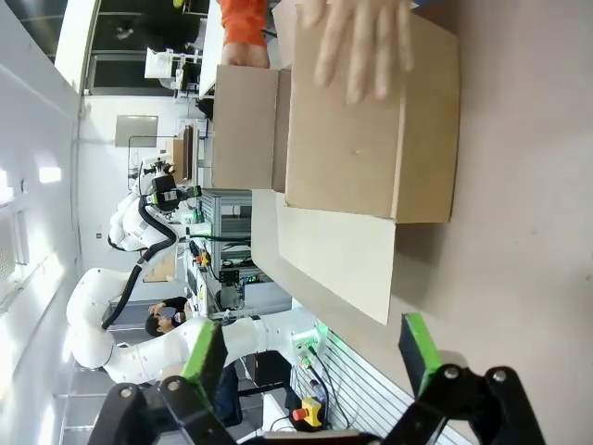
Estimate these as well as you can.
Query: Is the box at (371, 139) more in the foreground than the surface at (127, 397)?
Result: no
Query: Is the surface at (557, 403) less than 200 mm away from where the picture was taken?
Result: no
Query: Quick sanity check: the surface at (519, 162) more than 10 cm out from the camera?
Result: yes
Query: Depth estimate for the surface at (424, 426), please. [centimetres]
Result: Maybe 7.3 cm.
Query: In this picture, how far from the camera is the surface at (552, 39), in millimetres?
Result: It's 233 mm away.
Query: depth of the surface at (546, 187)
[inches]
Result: 11.1 in from the camera.
